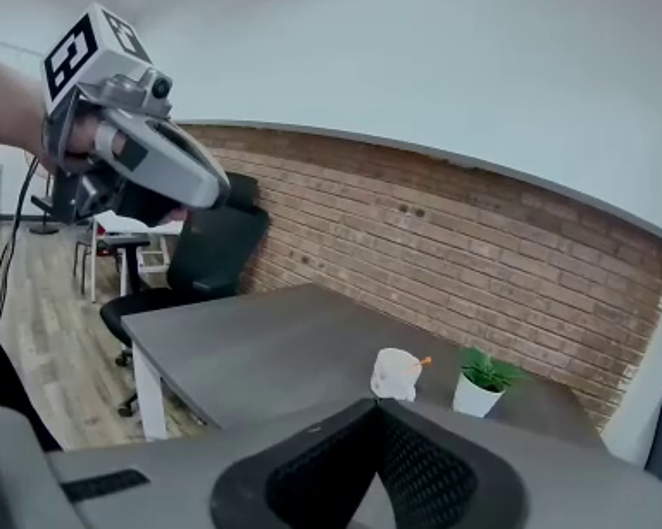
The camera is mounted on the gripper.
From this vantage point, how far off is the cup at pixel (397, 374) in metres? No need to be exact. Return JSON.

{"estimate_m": 0.50}

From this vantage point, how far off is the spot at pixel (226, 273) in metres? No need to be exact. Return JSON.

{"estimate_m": 1.31}

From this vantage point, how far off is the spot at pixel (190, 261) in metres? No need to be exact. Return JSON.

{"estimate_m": 1.36}

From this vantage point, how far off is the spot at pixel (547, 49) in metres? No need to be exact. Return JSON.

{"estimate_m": 0.56}

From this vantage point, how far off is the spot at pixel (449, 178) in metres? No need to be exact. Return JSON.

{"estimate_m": 0.91}

